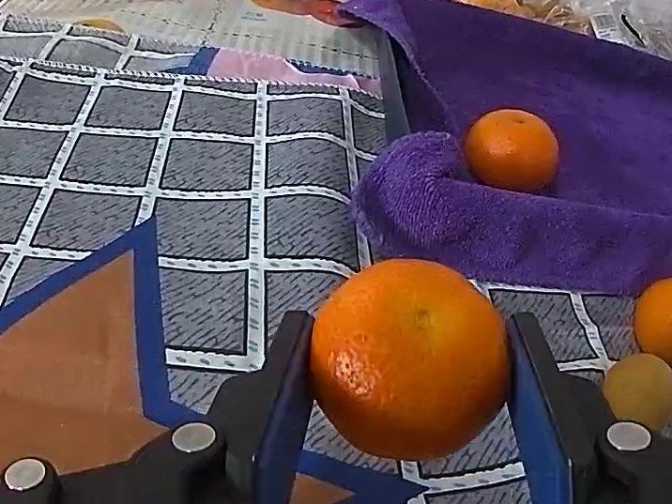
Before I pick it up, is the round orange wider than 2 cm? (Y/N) Y
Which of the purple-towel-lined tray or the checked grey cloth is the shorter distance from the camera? the checked grey cloth
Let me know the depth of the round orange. 10 cm
